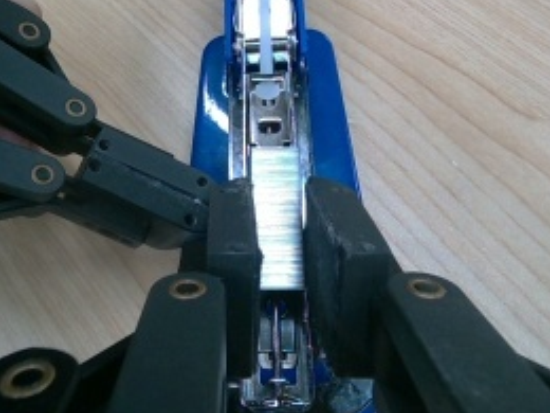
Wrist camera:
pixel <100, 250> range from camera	15.0 cm.
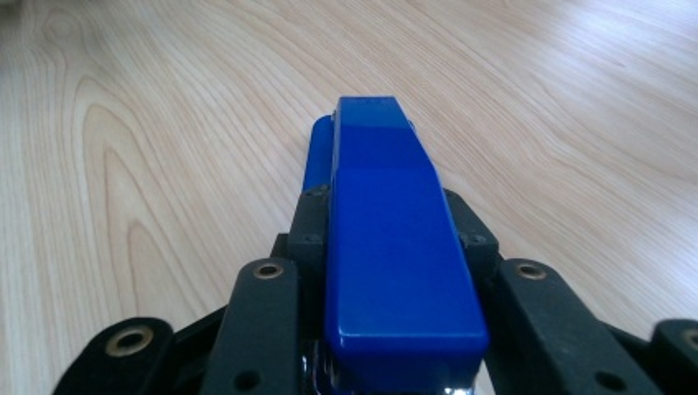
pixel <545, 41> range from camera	23.7 cm.
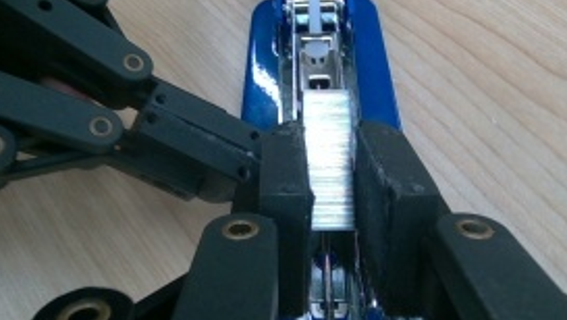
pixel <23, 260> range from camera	15.0 cm.
